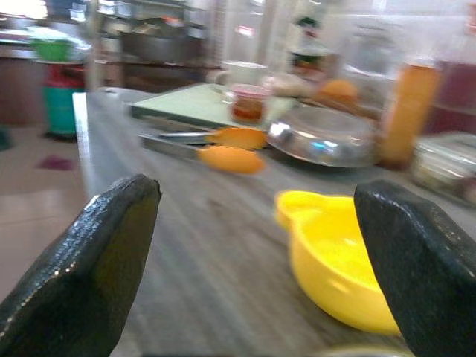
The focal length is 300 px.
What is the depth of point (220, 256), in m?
0.252
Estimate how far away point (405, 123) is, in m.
0.451
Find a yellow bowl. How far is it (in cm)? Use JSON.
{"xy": [338, 271], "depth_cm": 17.0}
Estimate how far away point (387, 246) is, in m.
0.080
